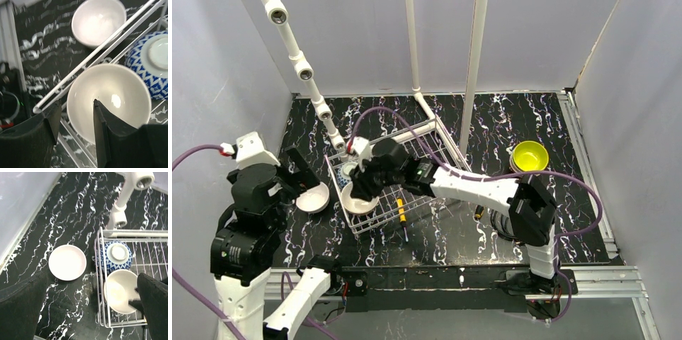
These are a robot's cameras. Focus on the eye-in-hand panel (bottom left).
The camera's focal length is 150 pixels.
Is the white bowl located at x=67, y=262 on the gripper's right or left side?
left

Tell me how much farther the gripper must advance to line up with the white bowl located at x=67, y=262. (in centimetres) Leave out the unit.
22.0

